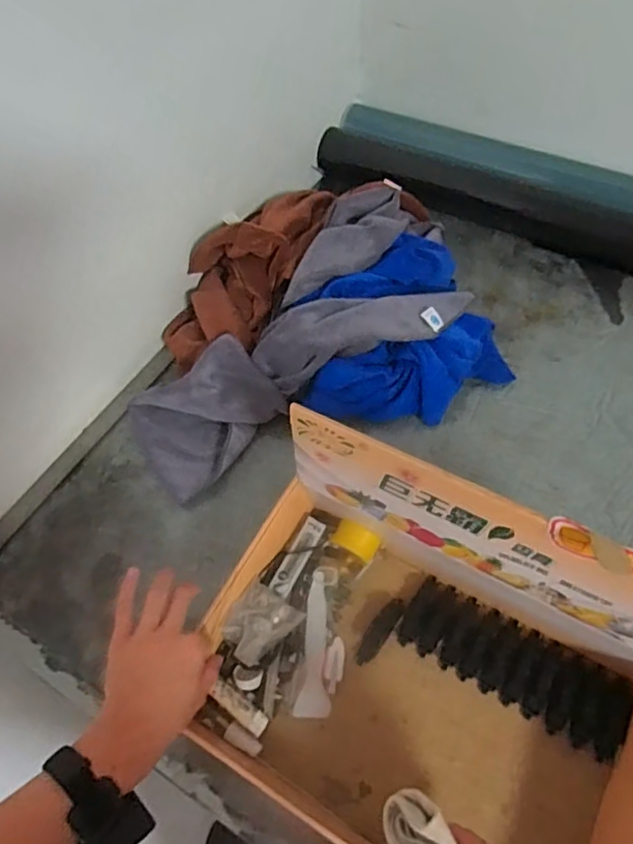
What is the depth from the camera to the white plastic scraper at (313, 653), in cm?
63.0
